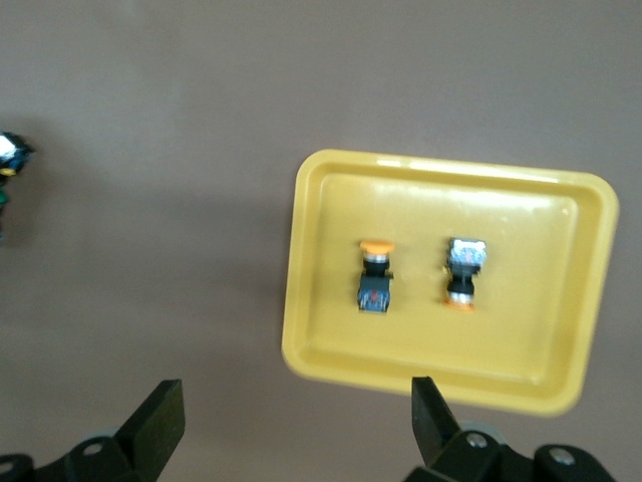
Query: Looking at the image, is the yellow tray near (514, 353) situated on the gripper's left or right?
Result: The side of the gripper that the yellow tray near (514, 353) is on is the right.
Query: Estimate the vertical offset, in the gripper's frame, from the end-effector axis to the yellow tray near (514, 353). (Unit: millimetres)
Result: For the arm to point straight at the yellow tray near (514, 353), its up/down shift in the gripper's own frame is 102 millimetres down.
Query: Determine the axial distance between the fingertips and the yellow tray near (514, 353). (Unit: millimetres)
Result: For the fingertips to be even with the yellow tray near (514, 353), the arm must advance 272 millimetres.
